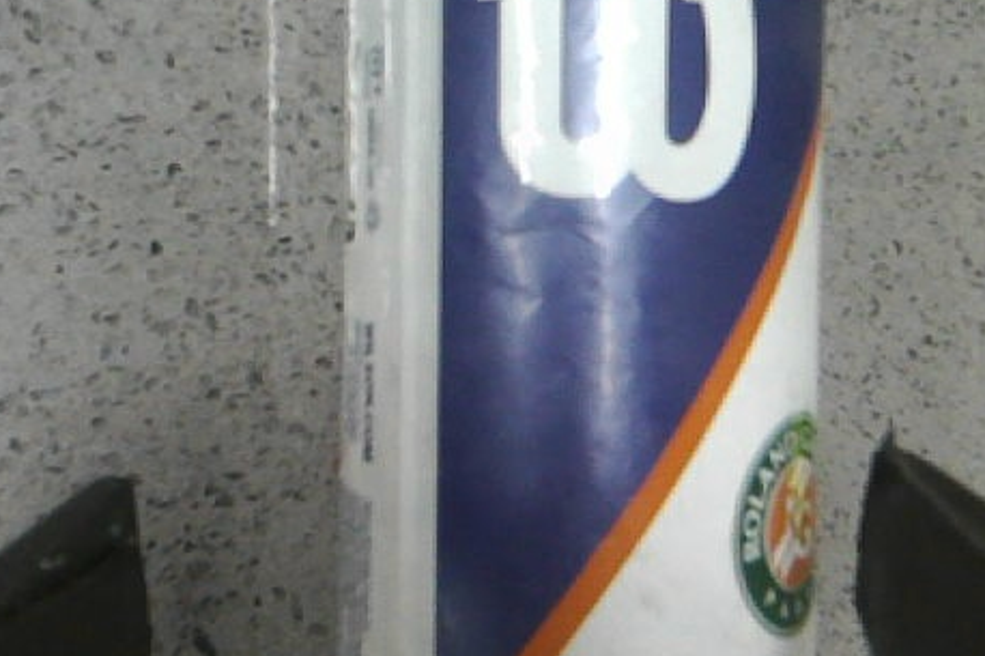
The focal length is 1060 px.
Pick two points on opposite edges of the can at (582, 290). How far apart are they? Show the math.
Actual span: about 6.2 cm
Endpoints: (348, 289), (817, 293)
Apparent span = sqrt((817 - 348)^2 + (293 - 289)^2) = 469 px
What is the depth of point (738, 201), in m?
0.132
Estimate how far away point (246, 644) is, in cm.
18.6
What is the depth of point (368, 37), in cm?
13.8
